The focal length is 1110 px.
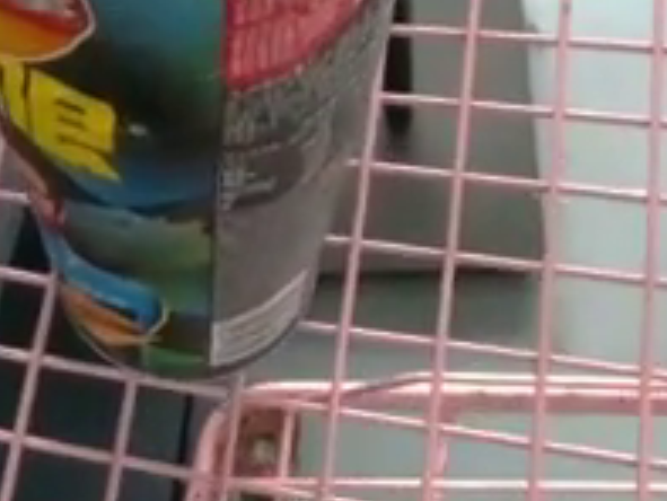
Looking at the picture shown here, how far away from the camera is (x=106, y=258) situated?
20.1 cm

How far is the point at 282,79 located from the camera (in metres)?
0.146

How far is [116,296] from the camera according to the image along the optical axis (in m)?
0.220

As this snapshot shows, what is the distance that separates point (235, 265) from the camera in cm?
20.5

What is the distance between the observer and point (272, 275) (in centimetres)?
22.1

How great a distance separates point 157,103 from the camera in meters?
0.144

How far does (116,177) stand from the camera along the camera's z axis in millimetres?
168

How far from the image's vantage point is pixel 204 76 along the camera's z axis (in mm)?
138

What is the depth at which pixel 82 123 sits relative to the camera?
6.09 inches
